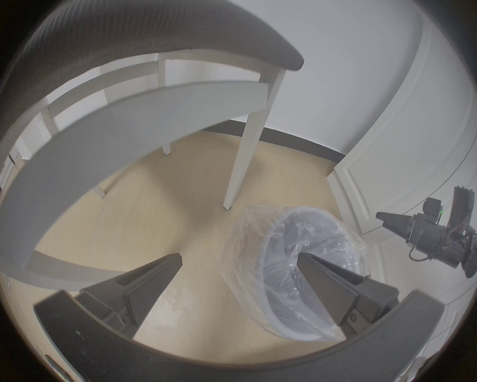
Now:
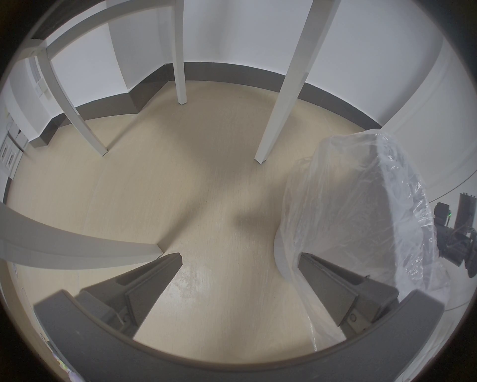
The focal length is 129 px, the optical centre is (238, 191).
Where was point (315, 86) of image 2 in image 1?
[277, 130]
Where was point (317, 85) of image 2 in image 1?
[279, 129]
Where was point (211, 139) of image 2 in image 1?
[190, 190]
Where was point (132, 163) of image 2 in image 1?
[128, 208]
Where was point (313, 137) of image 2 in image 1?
[274, 180]
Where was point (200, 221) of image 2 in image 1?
[183, 255]
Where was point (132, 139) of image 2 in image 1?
[126, 185]
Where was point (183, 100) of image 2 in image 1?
[168, 150]
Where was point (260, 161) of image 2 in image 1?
[227, 208]
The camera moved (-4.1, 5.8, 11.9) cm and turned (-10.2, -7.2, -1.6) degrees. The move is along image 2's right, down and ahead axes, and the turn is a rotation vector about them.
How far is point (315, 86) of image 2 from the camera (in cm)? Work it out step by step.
Match in image 1: (277, 130)
Lens distortion: too large to triangulate
Depth ~ 45.6 cm
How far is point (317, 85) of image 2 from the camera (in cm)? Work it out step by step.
Match in image 1: (279, 129)
Lens distortion: too large to triangulate
Depth ~ 45.2 cm
